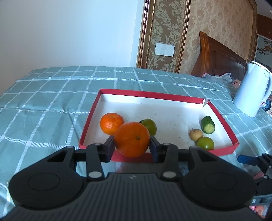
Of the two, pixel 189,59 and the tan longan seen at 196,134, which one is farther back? pixel 189,59
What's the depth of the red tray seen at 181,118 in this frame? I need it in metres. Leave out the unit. 0.299
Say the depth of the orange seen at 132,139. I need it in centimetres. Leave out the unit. 12.7
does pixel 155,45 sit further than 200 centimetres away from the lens no
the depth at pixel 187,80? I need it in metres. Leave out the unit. 0.584
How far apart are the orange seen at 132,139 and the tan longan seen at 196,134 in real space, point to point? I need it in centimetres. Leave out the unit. 16.3
